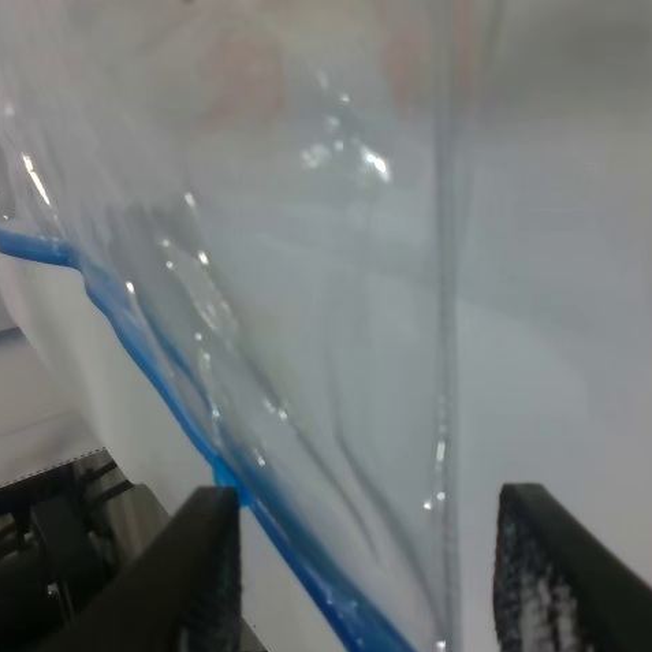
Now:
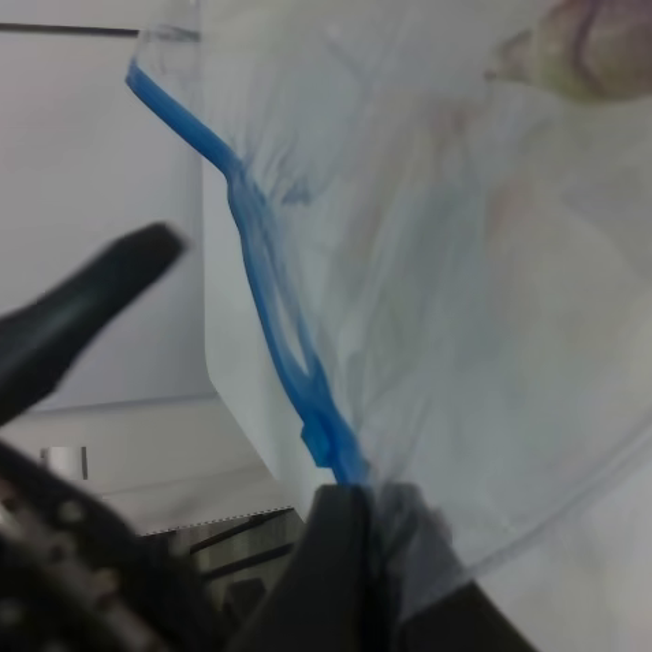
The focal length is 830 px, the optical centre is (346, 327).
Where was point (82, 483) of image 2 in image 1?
out of view
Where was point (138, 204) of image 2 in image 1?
out of view
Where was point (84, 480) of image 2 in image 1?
out of view
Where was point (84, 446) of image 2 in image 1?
out of view
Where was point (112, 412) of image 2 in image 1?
out of view
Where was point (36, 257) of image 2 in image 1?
out of view
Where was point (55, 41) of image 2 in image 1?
out of view
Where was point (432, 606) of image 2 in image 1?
on the gripper
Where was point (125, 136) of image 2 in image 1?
out of view
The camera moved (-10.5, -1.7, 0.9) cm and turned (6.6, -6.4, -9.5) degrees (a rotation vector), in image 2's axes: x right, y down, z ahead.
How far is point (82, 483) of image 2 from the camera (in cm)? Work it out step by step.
Same point in image 1: out of view, so can't triangulate
Depth ≈ 143.8 cm
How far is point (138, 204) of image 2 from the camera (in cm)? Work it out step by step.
Same point in image 1: out of view, so can't triangulate
Depth ≈ 83.8 cm
